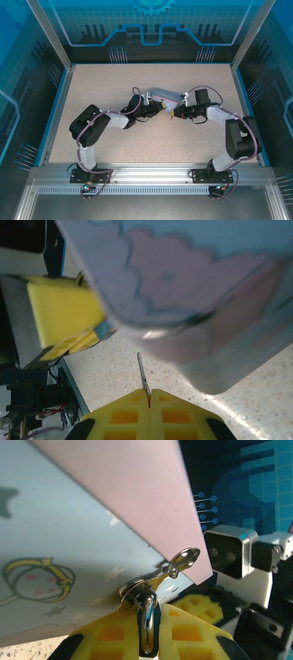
**Of the padlock seen at 147,612 and point 290,497, which is a longer way from the camera? Tell me briefly.**
Point 290,497 sits farther back.

**how far away is point 290,497 from the padlock seen at 147,612
Tell me briefly.**
My estimate is 62.6 centimeters.

**Where along the depth axis is point 134,540, counting from the camera? Tell me briefly.**
Its depth is about 5.4 centimeters.

**Determine whether point 251,575 is positioned farther from the camera than point 222,482. Return a boolean.**
False

**Which of point 282,625 and point 167,570 is at the greater distance from the camera? Tell me briefly.**
Point 282,625.

